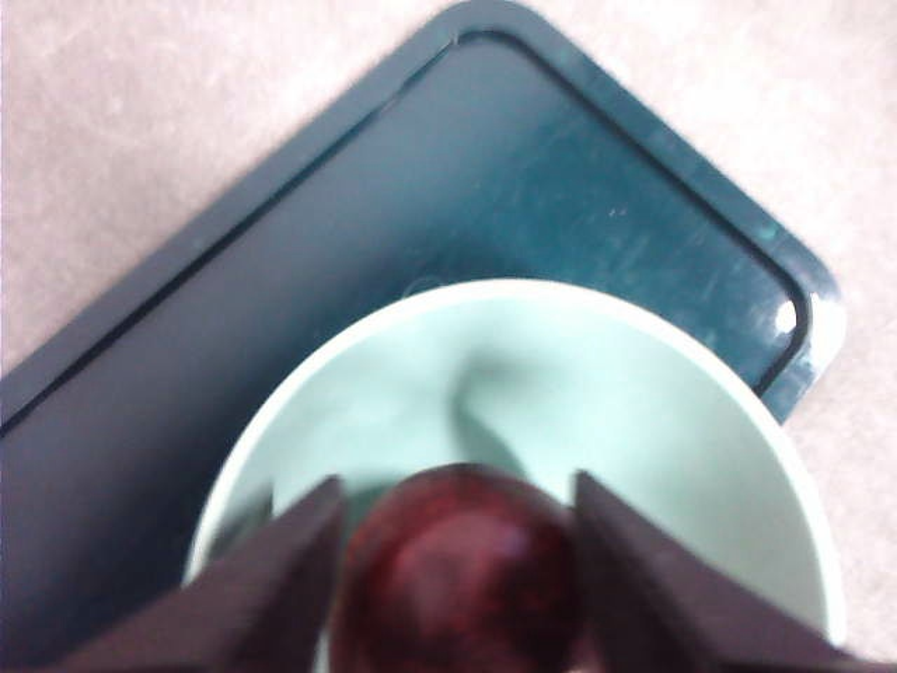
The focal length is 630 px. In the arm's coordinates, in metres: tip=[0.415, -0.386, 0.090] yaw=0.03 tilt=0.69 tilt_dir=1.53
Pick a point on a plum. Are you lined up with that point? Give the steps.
Plum: at (463, 575)
Where the gripper would land if lowered vertically: (464, 490)
Error right in the picture: about -0.001 m
Error up in the picture: about -0.015 m
Picture right, in the arm's axes = (cos(yaw), sin(yaw)) = (cos(0.03), sin(0.03)) = (1.000, 0.030)
Picture up, in the arm's axes = (-sin(yaw), cos(yaw)) = (-0.030, 1.000)
Move = error right * picture right + error up * picture up = -0.001 * (1.000, 0.030) + (-0.015) * (-0.030, 1.000) = (-0.001, -0.015) m
New position = tip + move = (0.415, -0.386) + (-0.001, -0.015) = (0.414, -0.401) m
Distance to move = sqrt((-0.001)^2 + (-0.015)^2) = 0.015 m
Lined up (within 0.02 m)? 0.015 < 0.02, so yes
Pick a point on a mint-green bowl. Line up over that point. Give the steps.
Mint-green bowl: at (631, 394)
Where the gripper would land if lowered vertically: (464, 490)
Error right in the picture: about 0.038 m
Error up in the picture: about 0.022 m
Picture right, in the arm's axes = (cos(yaw), sin(yaw)) = (cos(0.03), sin(0.03)) = (1.000, 0.030)
Picture up, in the arm's axes = (-sin(yaw), cos(yaw)) = (-0.030, 1.000)
Move = error right * picture right + error up * picture up = 0.038 * (1.000, 0.030) + 0.022 * (-0.030, 1.000) = (0.037, 0.023) m
New position = tip + move = (0.415, -0.386) + (0.037, 0.023) = (0.452, -0.363) m
Distance to move = sqrt(0.037^2 + 0.023^2) = 0.044 m
Lined up to begin with (within 0.02 m)? 0.044 >= 0.02, so no
